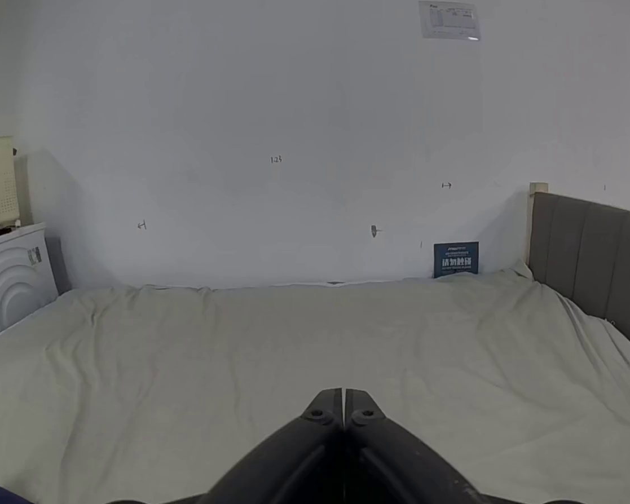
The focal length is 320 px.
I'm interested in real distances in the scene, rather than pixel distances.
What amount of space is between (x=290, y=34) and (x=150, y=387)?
1189 millimetres

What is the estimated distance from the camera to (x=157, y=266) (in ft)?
4.330

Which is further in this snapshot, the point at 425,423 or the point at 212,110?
the point at 212,110

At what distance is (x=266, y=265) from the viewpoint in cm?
123.9

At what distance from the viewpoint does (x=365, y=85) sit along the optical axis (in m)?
1.024

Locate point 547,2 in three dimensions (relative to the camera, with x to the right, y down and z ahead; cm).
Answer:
(91.0, -103.8, 79.6)

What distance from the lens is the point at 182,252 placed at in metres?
1.282

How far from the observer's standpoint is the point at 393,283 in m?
1.077

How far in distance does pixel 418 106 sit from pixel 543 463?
1.085 m

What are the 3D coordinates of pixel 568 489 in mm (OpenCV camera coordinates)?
(322, 317, 248)

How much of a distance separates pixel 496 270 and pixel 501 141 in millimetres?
499

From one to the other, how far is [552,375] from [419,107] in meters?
0.936

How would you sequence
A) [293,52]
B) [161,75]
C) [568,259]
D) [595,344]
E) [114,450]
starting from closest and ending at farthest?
[114,450], [595,344], [568,259], [293,52], [161,75]

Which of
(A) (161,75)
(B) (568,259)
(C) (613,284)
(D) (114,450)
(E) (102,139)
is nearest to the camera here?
(D) (114,450)

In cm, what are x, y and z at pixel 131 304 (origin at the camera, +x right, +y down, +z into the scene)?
(-68.1, 18.8, 105.6)

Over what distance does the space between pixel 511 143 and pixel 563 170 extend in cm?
25.8

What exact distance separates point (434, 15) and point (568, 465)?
1.341 metres

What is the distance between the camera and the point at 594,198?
96.9 centimetres

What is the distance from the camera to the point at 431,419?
45.2 cm

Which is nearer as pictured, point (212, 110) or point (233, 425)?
point (233, 425)

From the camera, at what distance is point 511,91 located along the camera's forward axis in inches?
36.97

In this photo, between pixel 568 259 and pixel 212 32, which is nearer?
pixel 568 259

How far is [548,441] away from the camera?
1.098 feet
